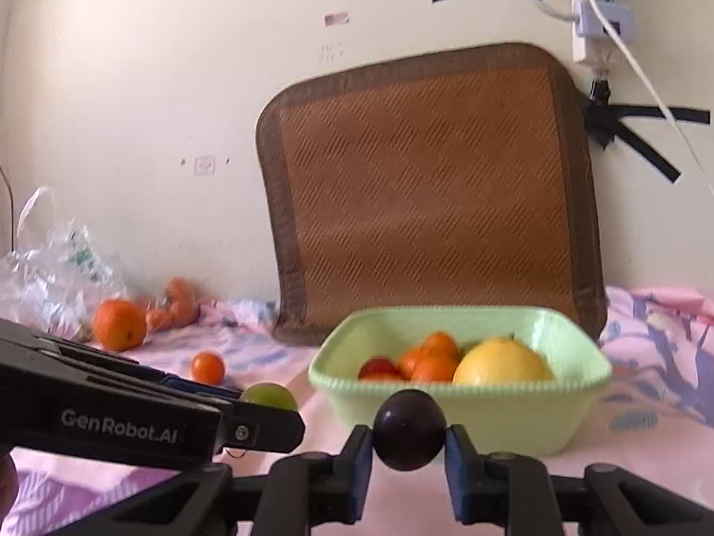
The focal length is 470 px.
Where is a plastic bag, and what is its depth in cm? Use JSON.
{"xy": [38, 282], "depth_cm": 50.5}
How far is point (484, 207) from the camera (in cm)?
49.7
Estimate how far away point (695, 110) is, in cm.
43.2
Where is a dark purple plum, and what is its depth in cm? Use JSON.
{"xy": [409, 429], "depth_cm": 13.6}
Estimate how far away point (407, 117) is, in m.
0.49
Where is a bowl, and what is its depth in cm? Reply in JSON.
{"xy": [567, 419], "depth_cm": 23.8}
